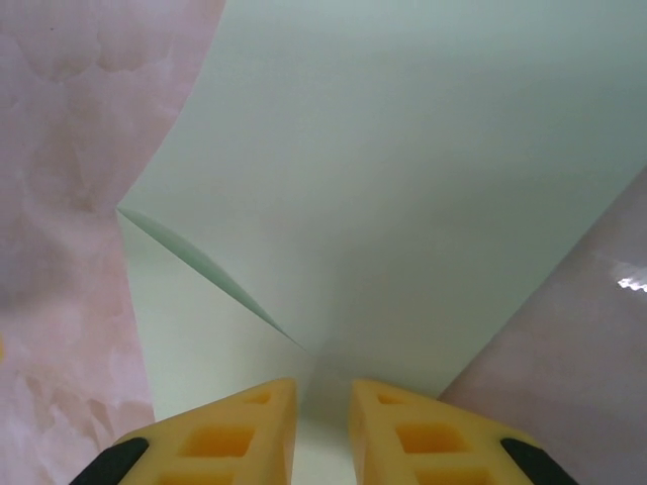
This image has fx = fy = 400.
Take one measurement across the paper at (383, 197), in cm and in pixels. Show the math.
True size ~ 12.1 cm
Edges: (126, 197), (616, 197)
Apparent size = 616 - 126 = 490 px
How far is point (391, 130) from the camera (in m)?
0.084
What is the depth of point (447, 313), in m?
0.084
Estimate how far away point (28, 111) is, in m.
0.133
